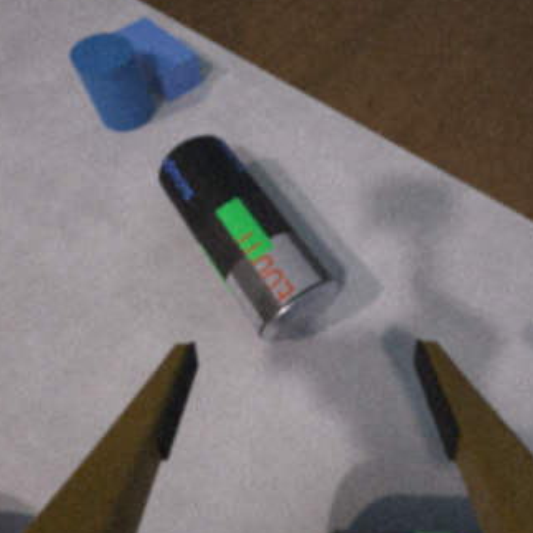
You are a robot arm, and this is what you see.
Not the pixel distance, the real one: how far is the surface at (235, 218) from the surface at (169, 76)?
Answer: About 167 mm
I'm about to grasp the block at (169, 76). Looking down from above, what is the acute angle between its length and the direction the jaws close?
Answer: About 43 degrees
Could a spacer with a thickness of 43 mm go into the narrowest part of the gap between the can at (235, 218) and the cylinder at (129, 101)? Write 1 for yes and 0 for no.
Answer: 1
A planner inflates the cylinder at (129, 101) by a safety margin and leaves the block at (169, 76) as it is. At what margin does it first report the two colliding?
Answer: About 10 mm
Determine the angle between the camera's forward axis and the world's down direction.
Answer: About 25 degrees
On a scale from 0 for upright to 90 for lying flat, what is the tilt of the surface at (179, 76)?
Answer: About 1 degree
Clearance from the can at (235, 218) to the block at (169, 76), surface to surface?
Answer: About 89 mm
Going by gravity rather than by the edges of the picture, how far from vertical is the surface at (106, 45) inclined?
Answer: About 90 degrees
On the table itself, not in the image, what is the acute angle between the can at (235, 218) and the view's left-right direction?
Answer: About 57 degrees
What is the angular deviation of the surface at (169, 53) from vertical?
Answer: About 90 degrees
